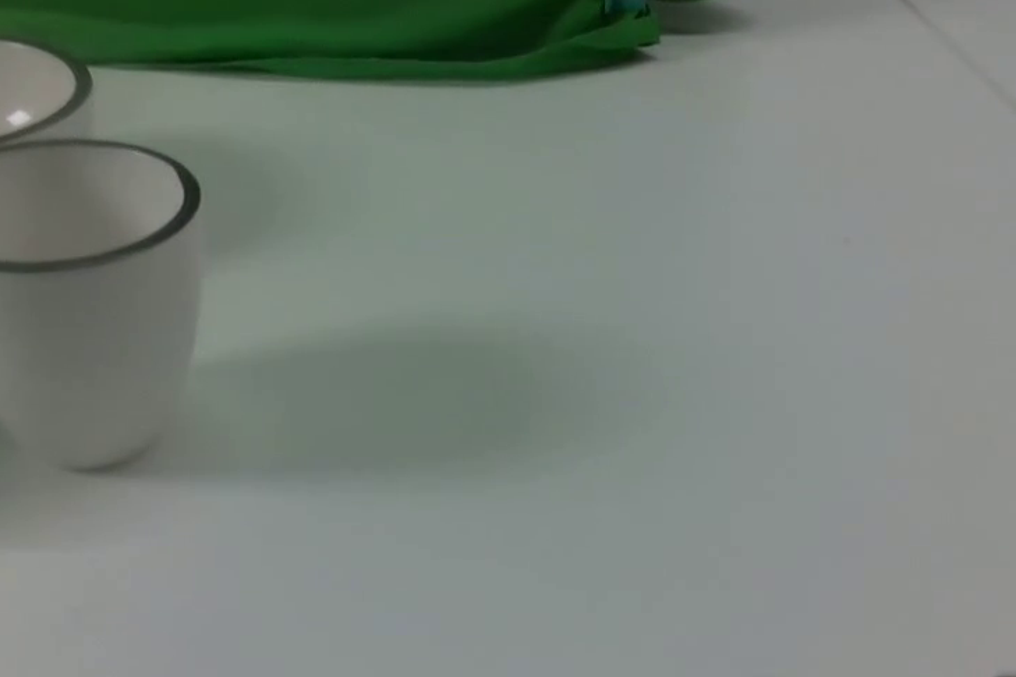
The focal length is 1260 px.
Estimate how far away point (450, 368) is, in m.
0.42
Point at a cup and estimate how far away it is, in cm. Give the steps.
Pixel: (49, 226)
Endpoints: (48, 141), (54, 463)
Size in pixels = sqrt((54 - 48)^2 + (463 - 141)^2) = 322 px
Real size: about 9.4 cm
Depth = focal length * real size / size in pixels = 1260 * 9.4 / 322 = 36.8 cm
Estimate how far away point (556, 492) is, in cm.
37.2
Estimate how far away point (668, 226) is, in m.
0.51
